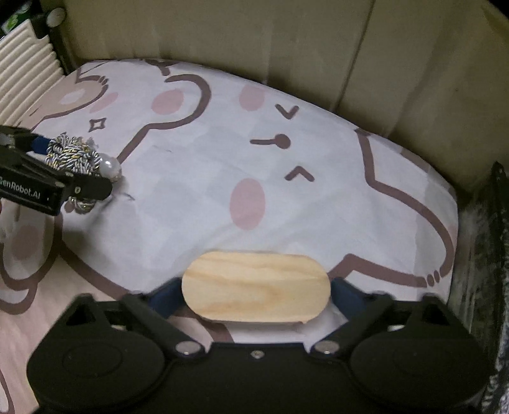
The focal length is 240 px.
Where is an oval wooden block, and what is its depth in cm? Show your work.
Position in the image: (225, 286)
Endpoints: (254, 322), (257, 253)
Size in pixels = sqrt((257 - 254)**2 + (322 - 253)**2) = 69 px
Real size ~ 3.8 cm
Distance from the camera = focal length * real size / size in pixels = 240 * 3.8 / 69 = 13.2 cm
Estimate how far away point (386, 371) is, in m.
0.042
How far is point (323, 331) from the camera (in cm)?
14.7
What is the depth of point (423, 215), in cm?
19.7
